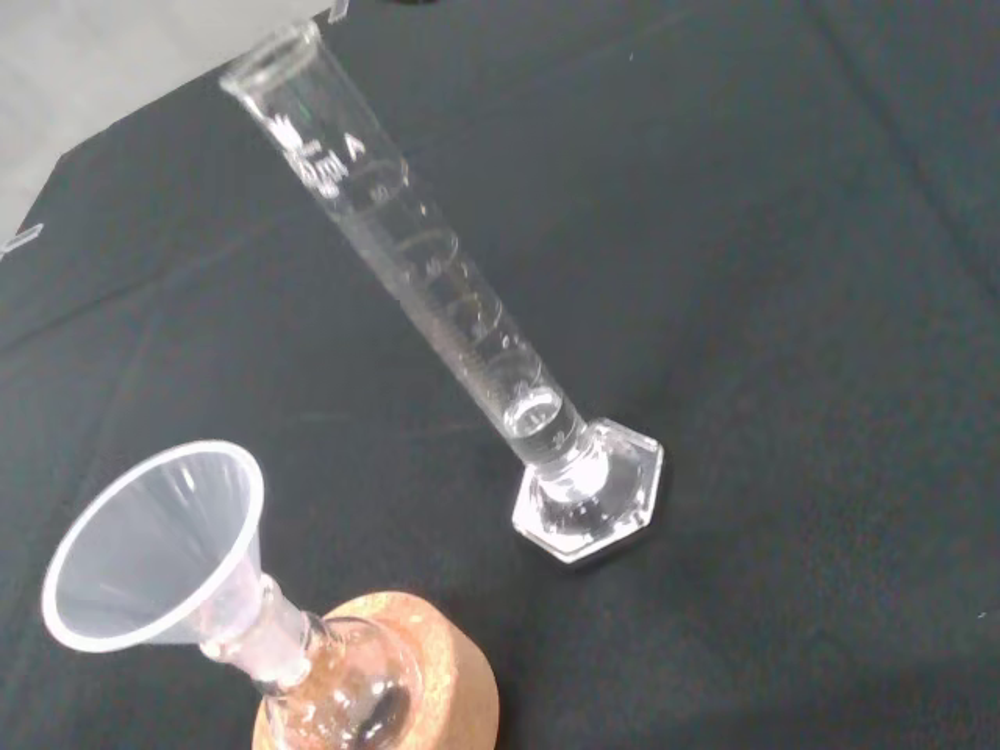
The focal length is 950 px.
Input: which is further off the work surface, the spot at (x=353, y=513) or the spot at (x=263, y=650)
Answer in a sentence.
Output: It's the spot at (x=263, y=650).
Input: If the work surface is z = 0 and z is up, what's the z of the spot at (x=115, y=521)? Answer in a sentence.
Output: It's 4.9 inches up.
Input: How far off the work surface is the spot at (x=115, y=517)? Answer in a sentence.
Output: Its height is 4.9 inches.
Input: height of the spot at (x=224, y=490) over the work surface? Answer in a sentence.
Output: Its height is 4.6 inches.
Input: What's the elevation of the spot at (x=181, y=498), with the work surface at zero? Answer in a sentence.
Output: Its height is 4.6 inches.
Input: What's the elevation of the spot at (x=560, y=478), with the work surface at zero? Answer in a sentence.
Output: It's 0.9 inches up.
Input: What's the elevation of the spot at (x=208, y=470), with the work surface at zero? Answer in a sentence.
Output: It's 4.8 inches up.
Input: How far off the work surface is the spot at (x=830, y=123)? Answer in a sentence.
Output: Its height is 0.0 inches.
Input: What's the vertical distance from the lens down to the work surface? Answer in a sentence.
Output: It's 10.5 inches up.
